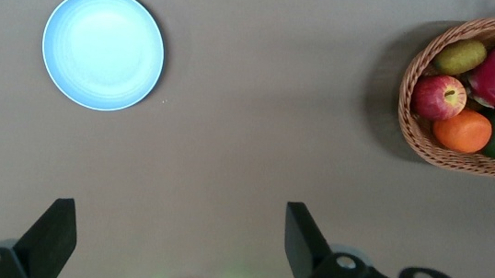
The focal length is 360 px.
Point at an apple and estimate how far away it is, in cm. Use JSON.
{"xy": [438, 98], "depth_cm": 52.9}
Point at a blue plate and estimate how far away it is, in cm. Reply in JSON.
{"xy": [103, 47], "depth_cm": 60.3}
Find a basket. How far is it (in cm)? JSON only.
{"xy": [416, 129], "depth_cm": 57.2}
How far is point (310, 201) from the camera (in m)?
0.66
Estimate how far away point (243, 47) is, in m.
0.60
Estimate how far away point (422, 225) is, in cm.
66.2
